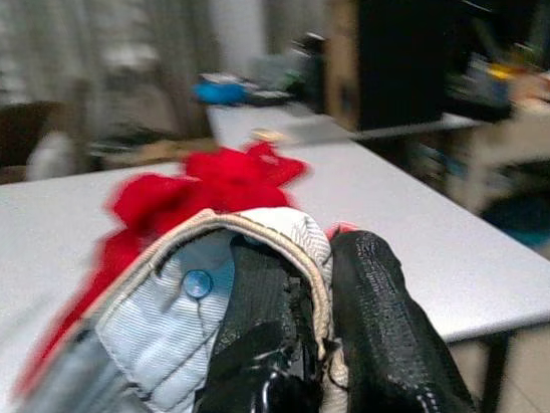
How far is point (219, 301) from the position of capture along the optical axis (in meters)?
0.097

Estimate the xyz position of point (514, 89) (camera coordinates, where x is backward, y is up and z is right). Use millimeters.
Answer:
(-1028, 296, 609)

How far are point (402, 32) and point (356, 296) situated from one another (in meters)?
0.958

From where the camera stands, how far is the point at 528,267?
424 mm

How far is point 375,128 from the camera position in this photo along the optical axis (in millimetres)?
976

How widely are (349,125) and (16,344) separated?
816mm

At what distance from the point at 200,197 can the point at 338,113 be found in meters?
0.704

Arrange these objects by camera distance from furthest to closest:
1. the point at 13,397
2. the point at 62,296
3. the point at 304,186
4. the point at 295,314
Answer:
the point at 304,186
the point at 62,296
the point at 13,397
the point at 295,314

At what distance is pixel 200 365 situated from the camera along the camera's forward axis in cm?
9.7

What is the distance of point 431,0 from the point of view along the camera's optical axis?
87.9 centimetres

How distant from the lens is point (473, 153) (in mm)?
1026

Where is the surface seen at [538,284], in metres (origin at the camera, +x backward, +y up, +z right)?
(-0.396, -0.077, 0.259)

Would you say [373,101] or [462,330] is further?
[373,101]

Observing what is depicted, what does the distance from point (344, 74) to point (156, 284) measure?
966mm

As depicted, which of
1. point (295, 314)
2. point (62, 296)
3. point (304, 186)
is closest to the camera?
point (295, 314)

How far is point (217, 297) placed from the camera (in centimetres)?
9.6

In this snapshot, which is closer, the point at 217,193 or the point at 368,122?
the point at 217,193

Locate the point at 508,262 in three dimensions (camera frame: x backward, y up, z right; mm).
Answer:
(-435, -61, 252)

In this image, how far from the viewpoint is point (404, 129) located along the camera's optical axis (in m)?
0.977

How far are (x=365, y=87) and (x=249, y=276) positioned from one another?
3.071 feet

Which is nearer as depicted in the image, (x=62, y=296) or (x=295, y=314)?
(x=295, y=314)

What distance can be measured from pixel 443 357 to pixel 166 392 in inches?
2.69

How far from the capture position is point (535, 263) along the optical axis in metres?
0.429
